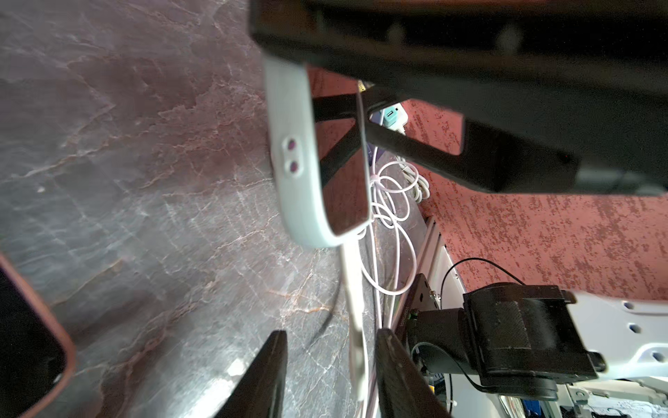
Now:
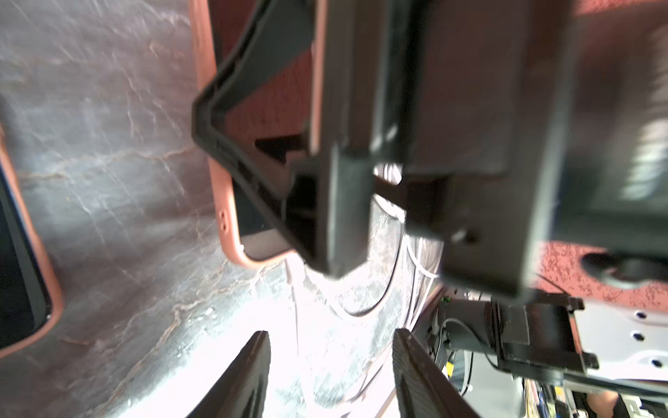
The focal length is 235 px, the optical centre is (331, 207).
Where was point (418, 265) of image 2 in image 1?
[376, 285]
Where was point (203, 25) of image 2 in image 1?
moved
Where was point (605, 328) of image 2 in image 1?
[597, 329]
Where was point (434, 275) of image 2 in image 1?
[395, 292]
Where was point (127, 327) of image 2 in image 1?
out of view
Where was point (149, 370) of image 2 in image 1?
out of view
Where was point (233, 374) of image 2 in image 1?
on the gripper
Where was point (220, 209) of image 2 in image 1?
moved
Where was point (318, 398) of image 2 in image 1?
out of view
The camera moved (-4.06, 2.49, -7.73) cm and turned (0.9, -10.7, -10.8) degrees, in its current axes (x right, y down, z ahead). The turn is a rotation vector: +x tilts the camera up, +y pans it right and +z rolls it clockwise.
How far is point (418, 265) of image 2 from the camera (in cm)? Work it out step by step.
Match in image 1: (376, 285)
Lens distortion: small
Without the rotation = (376, 285) rotated by (-0.9, 10.7, 10.8) degrees = (407, 305)
Shift in y = 305 - 265 = 40 px
Pixels from centre = 305 - 207 = 98 px
Depth = (focal length × move down - pixels from centre × move ahead) / shift = (235 × 2.49 - 98 × (-7.73)) / 40 = (585.15 - (-757.54)) / 40 = 1342.69 / 40 = 33.6 cm
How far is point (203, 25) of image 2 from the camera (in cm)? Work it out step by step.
Match in image 1: it moved, so can't triangulate
Depth by eye ≈ 9.1 cm
